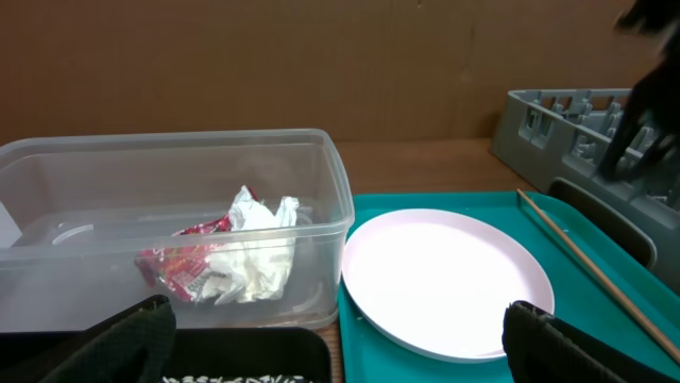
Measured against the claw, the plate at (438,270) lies right.
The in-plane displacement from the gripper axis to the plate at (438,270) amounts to 3.7 inches to the right and 5.6 inches down.
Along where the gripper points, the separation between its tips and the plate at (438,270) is 7.7 inches.
